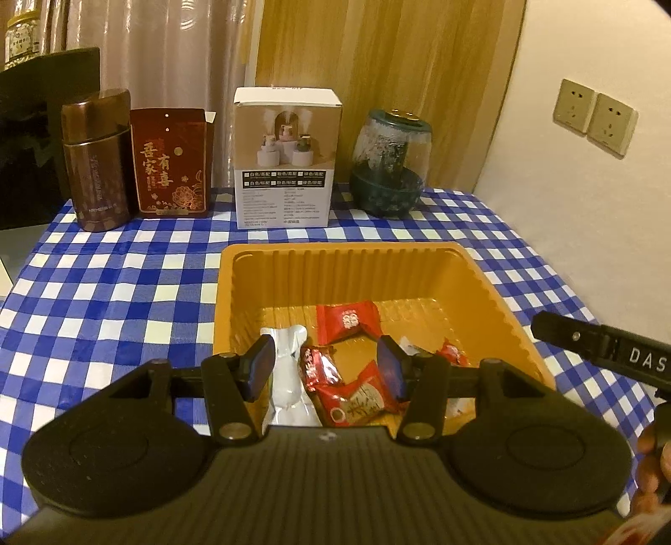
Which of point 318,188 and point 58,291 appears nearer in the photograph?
point 58,291

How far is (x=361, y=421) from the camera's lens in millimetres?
225

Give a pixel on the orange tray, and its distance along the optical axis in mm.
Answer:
[482, 289], 303 mm

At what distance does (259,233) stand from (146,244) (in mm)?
160

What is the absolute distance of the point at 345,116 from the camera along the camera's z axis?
0.492 meters

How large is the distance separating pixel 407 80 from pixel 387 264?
1.184ft

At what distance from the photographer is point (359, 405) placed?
0.226 meters

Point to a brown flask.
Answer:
(99, 164)

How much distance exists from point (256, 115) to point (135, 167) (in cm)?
18.6

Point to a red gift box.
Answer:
(172, 162)

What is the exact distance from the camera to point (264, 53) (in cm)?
39.4

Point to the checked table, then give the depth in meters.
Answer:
(126, 294), 0.300 meters

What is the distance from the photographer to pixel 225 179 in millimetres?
522

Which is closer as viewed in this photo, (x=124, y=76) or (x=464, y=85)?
(x=464, y=85)

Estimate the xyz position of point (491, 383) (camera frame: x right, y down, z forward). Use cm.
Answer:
(4.6, 3.3, 7.5)

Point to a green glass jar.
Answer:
[390, 164]

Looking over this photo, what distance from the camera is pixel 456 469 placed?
0.153 ft

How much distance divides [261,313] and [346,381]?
113 mm

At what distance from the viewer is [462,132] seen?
0.567 m

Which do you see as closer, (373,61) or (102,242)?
(102,242)

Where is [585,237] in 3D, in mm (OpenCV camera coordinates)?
(443, -47, 402)

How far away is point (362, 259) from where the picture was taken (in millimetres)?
327

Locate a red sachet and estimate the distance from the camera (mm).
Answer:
(350, 321), 294 mm
